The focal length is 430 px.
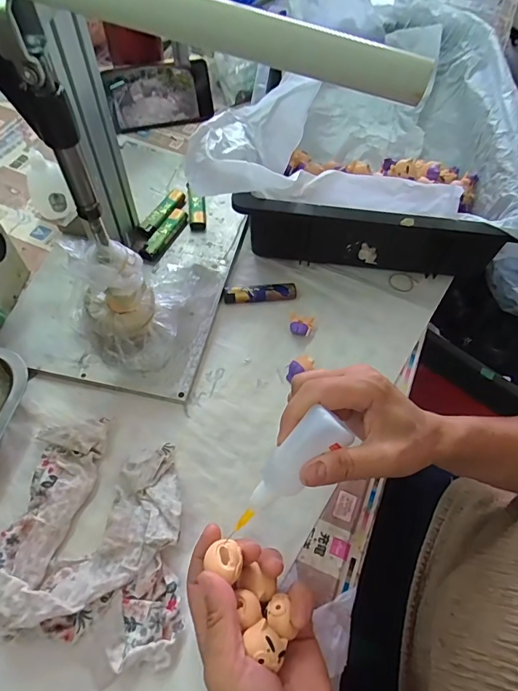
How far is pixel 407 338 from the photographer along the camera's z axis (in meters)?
0.46

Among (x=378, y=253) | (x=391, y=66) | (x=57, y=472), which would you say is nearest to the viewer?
(x=391, y=66)

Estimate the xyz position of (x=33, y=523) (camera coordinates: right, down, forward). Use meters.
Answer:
(-0.178, 0.141, 0.347)

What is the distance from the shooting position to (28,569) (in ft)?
1.07

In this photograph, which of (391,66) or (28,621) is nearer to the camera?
(391,66)

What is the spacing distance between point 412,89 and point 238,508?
320 millimetres

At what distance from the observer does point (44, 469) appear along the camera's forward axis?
369 millimetres

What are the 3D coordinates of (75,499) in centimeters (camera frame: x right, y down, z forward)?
(-15.0, 12.6, 35.7)

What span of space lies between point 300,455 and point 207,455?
0.452ft

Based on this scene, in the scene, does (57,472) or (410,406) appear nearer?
(410,406)

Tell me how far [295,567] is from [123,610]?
0.434ft

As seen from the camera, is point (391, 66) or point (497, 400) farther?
point (497, 400)

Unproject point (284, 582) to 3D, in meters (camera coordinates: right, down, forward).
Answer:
(0.020, 0.189, 0.339)

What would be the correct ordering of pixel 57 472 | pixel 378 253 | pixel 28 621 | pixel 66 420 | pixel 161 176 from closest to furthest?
pixel 28 621 < pixel 57 472 < pixel 66 420 < pixel 378 253 < pixel 161 176

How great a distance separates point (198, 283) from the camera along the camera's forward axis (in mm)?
484

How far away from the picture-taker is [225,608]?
26.7 cm

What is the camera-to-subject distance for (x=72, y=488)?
1.177 ft

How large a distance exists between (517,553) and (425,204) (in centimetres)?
33.6

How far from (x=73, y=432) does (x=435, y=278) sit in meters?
0.42

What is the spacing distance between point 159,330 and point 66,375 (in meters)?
0.10

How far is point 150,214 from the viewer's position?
52.7 centimetres

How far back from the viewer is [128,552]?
12.85 inches

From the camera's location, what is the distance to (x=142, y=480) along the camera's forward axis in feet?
1.21
